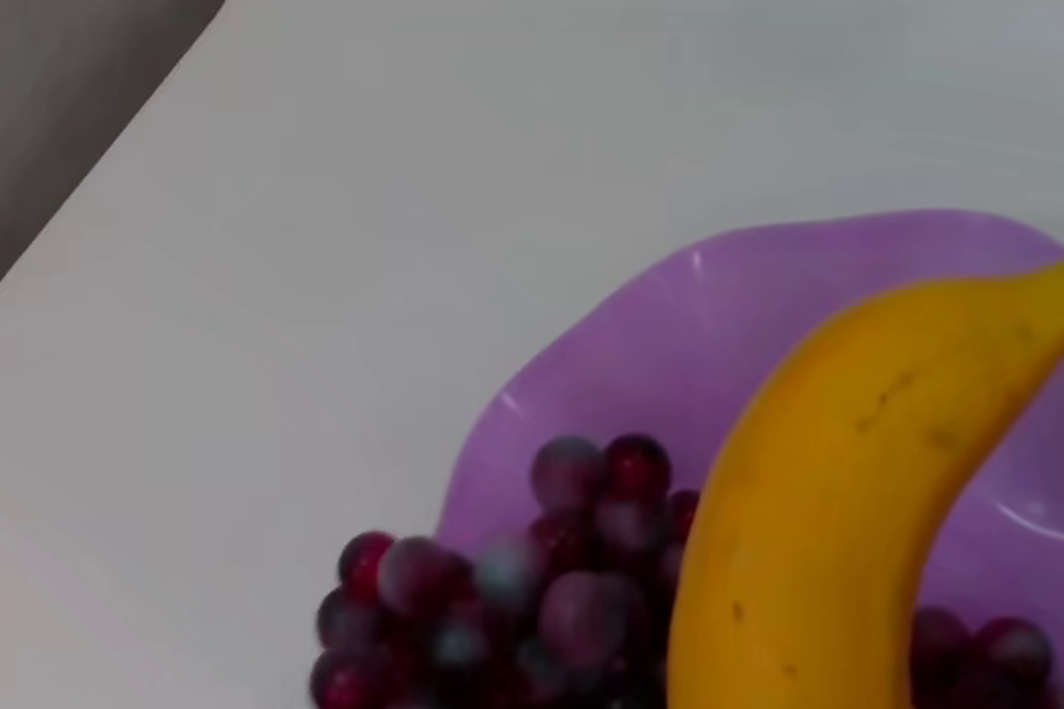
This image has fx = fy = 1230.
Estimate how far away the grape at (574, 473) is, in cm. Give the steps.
True size: about 1.9 cm
Opposite edges: (529, 473), (604, 473)
Size in pixels = 604 - 529 = 75 px
Distance from the camera = focal length * true size / size in pixels = 1230 * 1.9 / 75 = 31.2 cm
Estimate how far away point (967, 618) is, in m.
0.294
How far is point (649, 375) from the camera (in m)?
0.354
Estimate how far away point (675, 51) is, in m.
0.434
